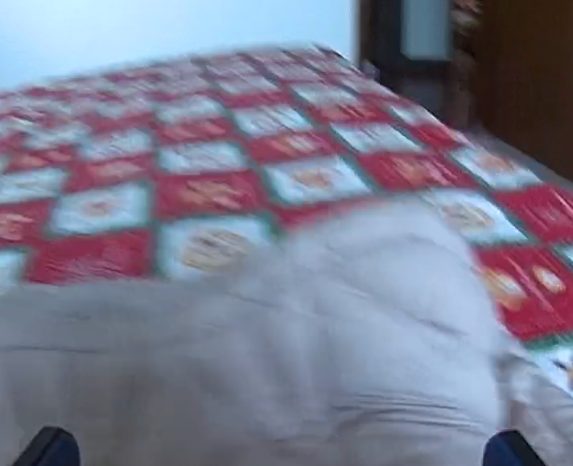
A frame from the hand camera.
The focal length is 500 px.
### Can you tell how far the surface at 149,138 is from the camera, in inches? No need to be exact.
Roughly 24 in.

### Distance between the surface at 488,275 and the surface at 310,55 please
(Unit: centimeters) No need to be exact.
Around 88 cm, point to point.

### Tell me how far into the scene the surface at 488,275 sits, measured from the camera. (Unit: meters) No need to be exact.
Looks like 0.32 m.

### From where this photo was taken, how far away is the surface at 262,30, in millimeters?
Roughly 2032 mm from the viewpoint.

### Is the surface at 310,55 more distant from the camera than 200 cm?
No

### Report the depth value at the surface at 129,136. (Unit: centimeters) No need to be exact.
Roughly 62 cm from the viewpoint.

